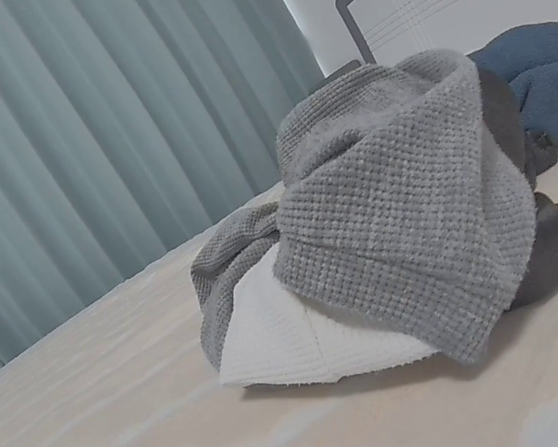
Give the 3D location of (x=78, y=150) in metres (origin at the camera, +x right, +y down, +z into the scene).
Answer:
(-0.697, -0.294, 1.214)

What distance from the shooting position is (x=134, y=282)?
2.528 feet

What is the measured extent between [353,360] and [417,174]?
68 mm

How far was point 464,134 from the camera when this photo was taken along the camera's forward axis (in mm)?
130

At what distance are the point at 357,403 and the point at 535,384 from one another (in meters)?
0.065

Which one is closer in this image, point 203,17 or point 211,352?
point 211,352

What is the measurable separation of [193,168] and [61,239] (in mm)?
549

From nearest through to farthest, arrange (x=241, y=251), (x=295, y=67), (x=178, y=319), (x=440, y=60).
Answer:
1. (x=440, y=60)
2. (x=241, y=251)
3. (x=178, y=319)
4. (x=295, y=67)

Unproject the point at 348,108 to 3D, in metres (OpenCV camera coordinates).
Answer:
(0.040, -0.067, 0.216)

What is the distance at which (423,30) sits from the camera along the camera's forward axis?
0.971m

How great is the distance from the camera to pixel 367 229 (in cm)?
12.2

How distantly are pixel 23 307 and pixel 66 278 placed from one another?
8.11 inches

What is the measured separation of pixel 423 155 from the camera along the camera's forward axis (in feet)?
0.420

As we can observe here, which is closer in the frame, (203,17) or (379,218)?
(379,218)

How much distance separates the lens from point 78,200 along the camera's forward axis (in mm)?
1212

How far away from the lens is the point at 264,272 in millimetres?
179

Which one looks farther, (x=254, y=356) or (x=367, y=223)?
(x=254, y=356)

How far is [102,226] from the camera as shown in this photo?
4.072 ft

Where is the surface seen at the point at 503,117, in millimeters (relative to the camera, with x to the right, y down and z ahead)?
(144, -76, 226)

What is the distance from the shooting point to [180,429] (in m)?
0.156

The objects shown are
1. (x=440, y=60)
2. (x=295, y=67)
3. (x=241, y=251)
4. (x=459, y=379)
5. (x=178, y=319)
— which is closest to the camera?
(x=459, y=379)

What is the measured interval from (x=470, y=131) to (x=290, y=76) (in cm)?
152.6

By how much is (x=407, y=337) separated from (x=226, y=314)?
4.37 inches
